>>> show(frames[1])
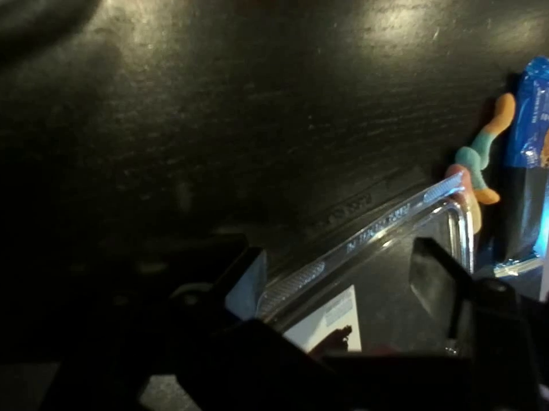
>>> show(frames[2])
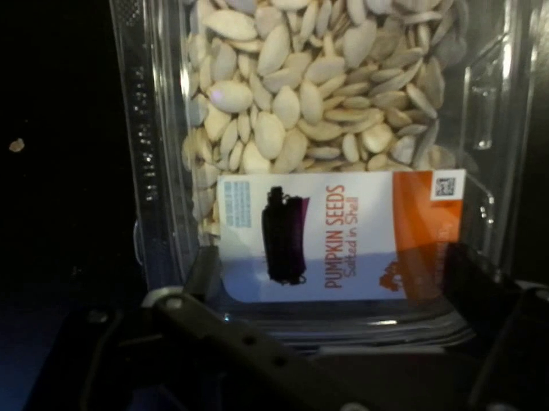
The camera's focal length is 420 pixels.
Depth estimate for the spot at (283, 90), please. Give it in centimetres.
The camera is 18.0 centimeters from the spot at (283, 90).

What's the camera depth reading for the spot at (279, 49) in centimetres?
Somewhere near 17.3 centimeters.

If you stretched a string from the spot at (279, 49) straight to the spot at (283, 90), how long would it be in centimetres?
About 1.6 centimeters, straight-line.

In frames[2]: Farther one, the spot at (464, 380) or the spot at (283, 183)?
The spot at (283, 183) lies farther out.

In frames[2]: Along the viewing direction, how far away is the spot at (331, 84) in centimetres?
Around 18.5 centimeters.

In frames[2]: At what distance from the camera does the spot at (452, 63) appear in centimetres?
I'd estimate 19.0 centimeters.

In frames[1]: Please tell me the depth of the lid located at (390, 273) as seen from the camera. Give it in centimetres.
Roughly 21.8 centimeters.

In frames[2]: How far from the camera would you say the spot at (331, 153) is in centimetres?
The camera is 18.5 centimeters from the spot at (331, 153).

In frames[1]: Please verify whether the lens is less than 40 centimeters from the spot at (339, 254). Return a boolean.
True

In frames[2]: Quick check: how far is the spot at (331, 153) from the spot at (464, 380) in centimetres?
They're about 11.4 centimeters apart.

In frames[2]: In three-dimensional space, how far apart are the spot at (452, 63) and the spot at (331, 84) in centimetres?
That's roughly 5.5 centimeters.

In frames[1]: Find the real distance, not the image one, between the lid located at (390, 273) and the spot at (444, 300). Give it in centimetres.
Around 7.4 centimeters.

